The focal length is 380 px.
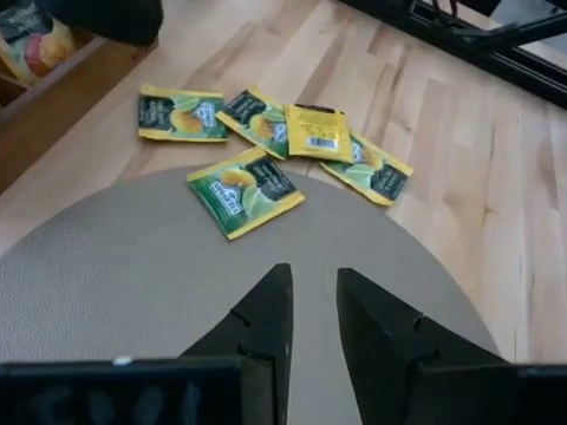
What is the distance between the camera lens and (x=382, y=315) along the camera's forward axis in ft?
0.248

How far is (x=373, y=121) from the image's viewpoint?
41.4 cm

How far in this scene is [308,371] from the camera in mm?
250

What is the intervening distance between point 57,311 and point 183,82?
236 mm

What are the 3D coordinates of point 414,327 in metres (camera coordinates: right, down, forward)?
(0.024, 0.021, 0.070)

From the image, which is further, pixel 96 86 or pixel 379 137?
pixel 379 137

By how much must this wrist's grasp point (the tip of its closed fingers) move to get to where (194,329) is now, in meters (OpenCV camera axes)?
(-0.068, 0.056, 0.137)

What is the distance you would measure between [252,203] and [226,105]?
0.112 m

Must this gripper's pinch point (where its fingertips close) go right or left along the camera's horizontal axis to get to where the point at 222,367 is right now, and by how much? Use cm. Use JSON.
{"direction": "left", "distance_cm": 1.6}

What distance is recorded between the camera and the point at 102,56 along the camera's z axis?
1.030 ft

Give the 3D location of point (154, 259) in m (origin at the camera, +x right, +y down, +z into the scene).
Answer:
(-0.090, 0.032, 0.266)

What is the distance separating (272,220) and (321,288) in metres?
0.067

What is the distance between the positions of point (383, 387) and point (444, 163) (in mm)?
376

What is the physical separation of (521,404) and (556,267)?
0.405m

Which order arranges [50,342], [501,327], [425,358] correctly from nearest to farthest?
[425,358] < [50,342] < [501,327]

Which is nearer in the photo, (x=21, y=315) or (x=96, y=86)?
(x=21, y=315)

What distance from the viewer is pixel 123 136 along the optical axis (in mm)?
318

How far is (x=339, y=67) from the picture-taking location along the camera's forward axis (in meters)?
0.452

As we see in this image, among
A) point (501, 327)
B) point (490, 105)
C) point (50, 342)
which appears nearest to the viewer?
point (50, 342)

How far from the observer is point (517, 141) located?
1.522 ft

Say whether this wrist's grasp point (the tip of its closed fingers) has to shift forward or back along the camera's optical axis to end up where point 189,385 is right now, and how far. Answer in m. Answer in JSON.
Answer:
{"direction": "back", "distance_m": 0.074}

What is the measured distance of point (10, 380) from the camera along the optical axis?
35 mm

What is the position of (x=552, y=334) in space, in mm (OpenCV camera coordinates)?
(226, 103, 318)

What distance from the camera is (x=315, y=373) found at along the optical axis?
0.251 metres

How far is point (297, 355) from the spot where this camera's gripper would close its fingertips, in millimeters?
163

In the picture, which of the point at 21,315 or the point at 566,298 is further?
the point at 566,298

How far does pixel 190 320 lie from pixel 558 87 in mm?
579
